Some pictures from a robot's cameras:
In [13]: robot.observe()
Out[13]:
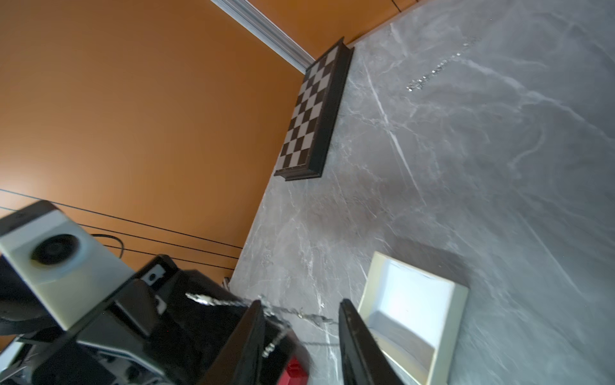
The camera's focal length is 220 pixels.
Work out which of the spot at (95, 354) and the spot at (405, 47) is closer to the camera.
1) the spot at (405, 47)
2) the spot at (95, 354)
2) the spot at (95, 354)
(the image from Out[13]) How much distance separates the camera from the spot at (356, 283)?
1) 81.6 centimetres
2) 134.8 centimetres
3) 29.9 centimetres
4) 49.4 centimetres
3) 29.9 centimetres
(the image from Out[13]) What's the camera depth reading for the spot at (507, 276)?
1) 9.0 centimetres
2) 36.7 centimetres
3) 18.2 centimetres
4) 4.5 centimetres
3) 18.2 centimetres
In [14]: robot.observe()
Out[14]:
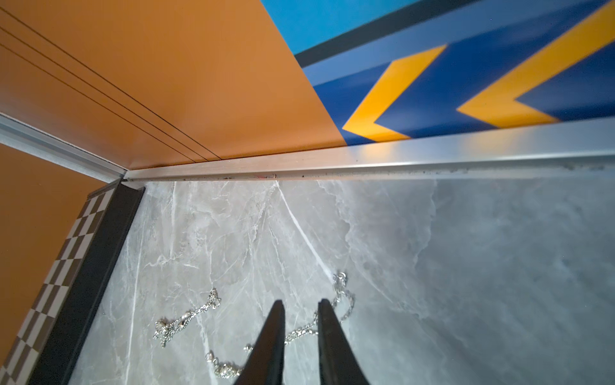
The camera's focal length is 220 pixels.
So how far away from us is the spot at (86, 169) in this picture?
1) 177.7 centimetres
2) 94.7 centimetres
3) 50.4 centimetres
3) 50.4 centimetres
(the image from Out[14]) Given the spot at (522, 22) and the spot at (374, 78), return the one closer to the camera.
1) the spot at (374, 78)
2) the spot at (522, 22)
2) the spot at (522, 22)
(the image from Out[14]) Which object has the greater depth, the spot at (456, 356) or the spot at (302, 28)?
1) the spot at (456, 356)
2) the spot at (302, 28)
2) the spot at (302, 28)
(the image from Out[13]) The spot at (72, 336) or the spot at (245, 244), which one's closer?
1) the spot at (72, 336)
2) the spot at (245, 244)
1) the spot at (72, 336)
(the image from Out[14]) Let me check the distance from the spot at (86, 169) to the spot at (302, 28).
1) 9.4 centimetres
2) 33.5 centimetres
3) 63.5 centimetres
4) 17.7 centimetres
3) 63.5 centimetres
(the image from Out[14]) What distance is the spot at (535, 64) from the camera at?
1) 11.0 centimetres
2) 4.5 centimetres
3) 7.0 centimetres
1) 11.0 centimetres
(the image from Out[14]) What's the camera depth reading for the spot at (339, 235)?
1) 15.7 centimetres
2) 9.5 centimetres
1) 15.7 centimetres
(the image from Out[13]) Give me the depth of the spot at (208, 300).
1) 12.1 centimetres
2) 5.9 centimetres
1) 12.1 centimetres
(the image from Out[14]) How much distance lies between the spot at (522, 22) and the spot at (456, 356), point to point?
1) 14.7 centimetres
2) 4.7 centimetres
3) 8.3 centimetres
1) 14.7 centimetres
